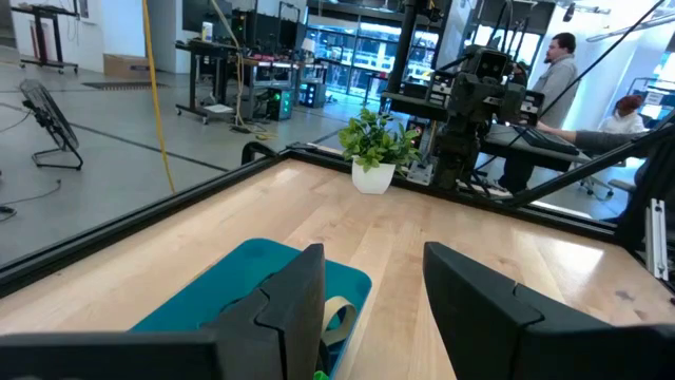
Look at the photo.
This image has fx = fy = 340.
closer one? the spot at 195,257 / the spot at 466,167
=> The spot at 195,257
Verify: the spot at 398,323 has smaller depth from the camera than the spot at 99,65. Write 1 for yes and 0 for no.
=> 1
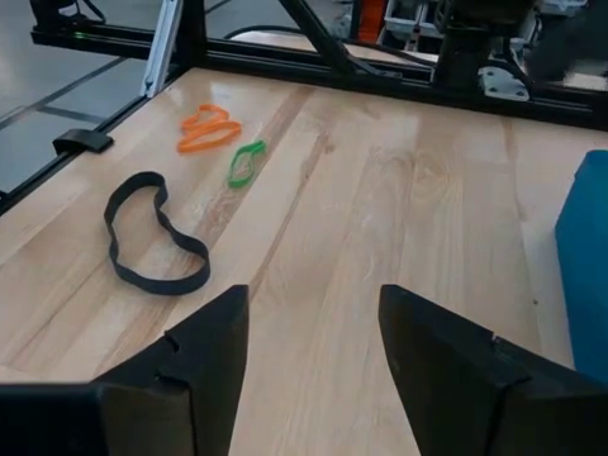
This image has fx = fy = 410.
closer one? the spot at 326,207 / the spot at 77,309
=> The spot at 77,309
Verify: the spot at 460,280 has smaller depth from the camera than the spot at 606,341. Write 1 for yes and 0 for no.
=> 0
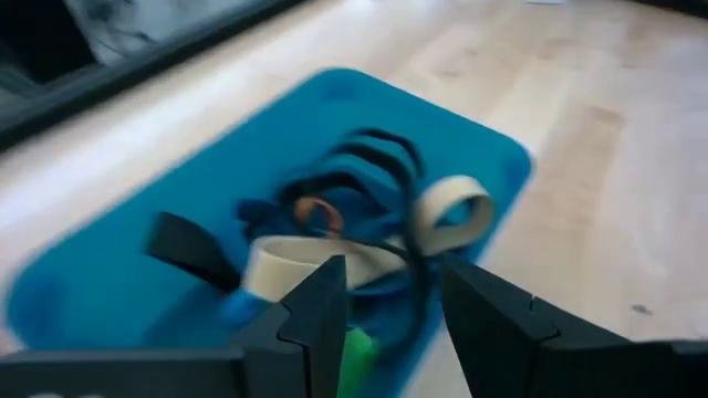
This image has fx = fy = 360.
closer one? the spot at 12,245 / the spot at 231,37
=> The spot at 12,245
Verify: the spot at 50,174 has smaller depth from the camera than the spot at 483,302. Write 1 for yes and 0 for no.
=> 0
